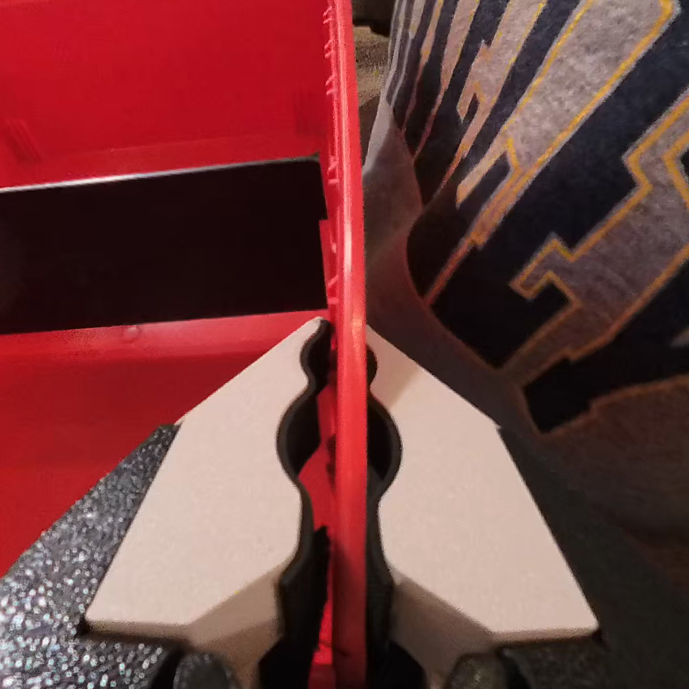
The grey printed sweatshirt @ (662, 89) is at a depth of 15.2 cm.
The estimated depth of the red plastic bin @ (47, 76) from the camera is 27.3 cm.
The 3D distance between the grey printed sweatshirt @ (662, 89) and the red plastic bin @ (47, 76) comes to 27.3 cm.
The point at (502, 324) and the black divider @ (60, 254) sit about 16.8 cm from each other.
